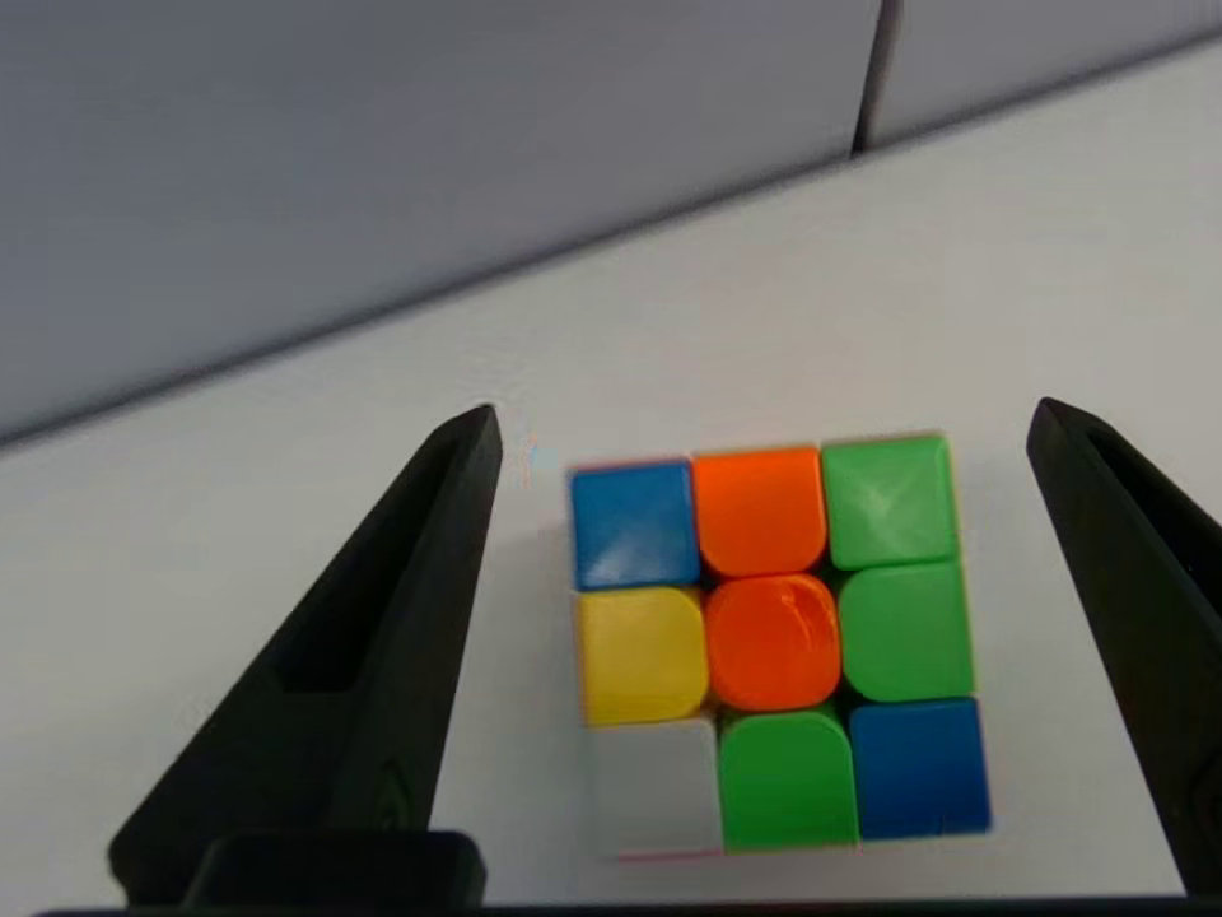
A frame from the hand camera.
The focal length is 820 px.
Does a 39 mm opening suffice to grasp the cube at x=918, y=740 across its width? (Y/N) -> Y
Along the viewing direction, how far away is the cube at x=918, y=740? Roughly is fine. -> 4 in
